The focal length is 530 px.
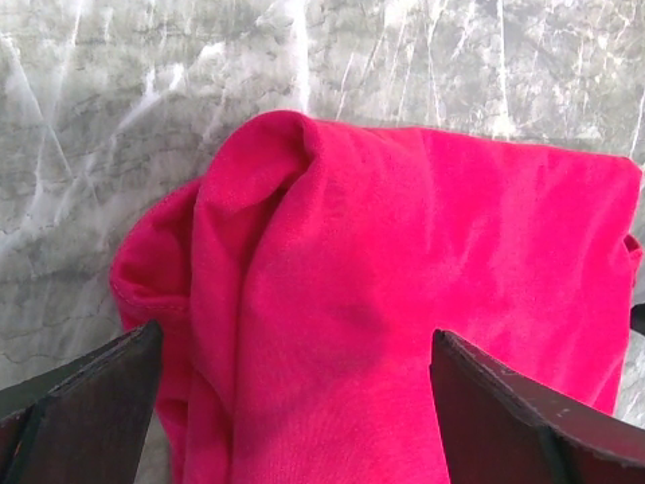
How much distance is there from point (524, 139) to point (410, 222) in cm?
11.8

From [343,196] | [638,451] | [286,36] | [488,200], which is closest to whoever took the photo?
[638,451]

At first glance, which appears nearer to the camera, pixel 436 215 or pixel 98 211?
pixel 98 211

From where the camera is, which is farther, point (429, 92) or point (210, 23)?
point (429, 92)

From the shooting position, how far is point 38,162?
139mm

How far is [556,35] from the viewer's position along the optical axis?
26.4 centimetres

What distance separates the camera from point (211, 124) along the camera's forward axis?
6.54 inches

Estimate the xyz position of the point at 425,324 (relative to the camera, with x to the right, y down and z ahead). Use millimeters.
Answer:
(37, 30, 188)

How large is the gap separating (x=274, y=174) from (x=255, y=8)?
6.3 centimetres

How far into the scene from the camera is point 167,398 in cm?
15.5

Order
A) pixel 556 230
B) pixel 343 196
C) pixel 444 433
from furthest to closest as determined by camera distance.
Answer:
pixel 556 230 → pixel 343 196 → pixel 444 433

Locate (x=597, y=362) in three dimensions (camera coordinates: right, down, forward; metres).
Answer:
(0.136, 0.059, 0.256)

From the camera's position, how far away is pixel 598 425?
7.9 cm

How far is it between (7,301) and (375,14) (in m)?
0.155

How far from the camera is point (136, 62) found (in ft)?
0.495

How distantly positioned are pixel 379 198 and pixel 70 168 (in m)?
0.089

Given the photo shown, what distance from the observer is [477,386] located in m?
0.103

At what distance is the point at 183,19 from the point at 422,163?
86 mm

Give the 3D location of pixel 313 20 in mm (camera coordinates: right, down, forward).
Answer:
(-3, -75, 183)

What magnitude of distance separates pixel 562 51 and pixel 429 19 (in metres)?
0.095

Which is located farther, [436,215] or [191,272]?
[436,215]

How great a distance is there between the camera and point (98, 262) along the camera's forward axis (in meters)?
0.151

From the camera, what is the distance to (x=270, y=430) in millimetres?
150
